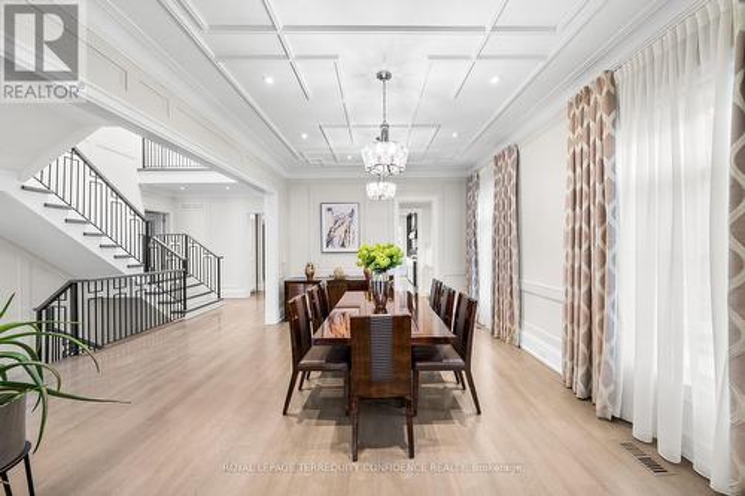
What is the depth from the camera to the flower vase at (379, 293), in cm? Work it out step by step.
Edges: (379, 273), (382, 313)
Real size across the line of sight ≈ 36.9 cm
Size in the image = √((382 - 379)² + (313 - 273)²) = 40 px
Focal length ≈ 360 px
Distance = focal length · real size / size in the image = 360 · 36.9 / 40 = 332.1 cm
